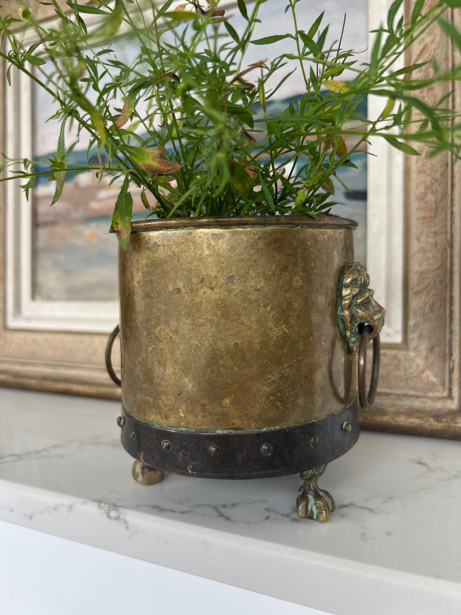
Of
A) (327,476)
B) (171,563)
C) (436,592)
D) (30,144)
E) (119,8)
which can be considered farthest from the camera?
(30,144)

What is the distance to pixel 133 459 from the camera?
1.98ft

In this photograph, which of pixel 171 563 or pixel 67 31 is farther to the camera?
pixel 171 563

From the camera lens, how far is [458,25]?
0.64m

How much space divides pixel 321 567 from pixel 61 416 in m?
0.57

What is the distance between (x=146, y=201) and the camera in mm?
495

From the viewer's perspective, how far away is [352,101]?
2.02 ft

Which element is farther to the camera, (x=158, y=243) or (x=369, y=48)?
(x=369, y=48)

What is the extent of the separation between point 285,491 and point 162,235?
0.31 metres

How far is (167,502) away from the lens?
19.2 inches

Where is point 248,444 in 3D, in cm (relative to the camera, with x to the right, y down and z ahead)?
(2, 13, 42)

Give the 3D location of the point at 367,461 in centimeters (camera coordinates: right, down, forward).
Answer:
(18, 20, 60)

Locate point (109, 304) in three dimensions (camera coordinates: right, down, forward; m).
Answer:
(-0.24, -0.01, 0.90)

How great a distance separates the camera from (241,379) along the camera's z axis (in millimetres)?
415

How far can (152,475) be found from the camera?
0.54 meters

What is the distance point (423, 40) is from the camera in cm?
65

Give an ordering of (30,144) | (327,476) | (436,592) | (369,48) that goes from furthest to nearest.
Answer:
(30,144), (369,48), (327,476), (436,592)

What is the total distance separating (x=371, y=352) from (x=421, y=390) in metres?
0.09

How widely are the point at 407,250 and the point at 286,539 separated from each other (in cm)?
45

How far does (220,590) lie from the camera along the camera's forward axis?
428mm

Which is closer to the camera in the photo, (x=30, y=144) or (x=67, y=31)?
(x=67, y=31)

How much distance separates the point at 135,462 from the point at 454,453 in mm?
427

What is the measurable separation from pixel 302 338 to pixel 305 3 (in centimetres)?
59
